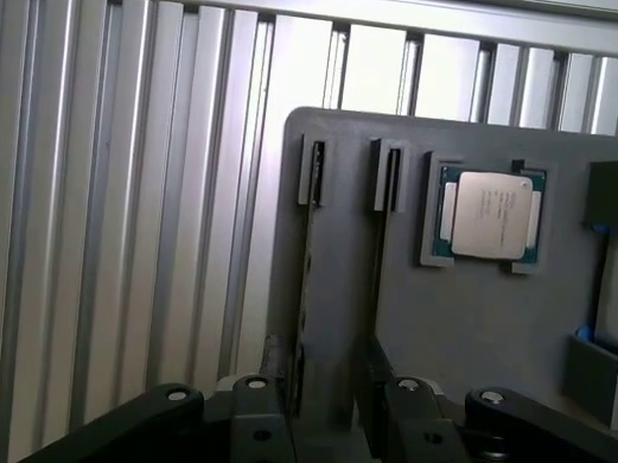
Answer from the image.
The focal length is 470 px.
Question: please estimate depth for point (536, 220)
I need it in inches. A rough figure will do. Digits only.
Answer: 9

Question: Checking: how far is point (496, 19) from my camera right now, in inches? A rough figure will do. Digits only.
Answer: 10

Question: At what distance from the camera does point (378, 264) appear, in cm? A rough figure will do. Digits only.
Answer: 24

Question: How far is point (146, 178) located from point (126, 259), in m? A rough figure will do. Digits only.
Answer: 0.05

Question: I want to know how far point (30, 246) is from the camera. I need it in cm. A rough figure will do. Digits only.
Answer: 24

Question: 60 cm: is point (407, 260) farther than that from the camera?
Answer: No

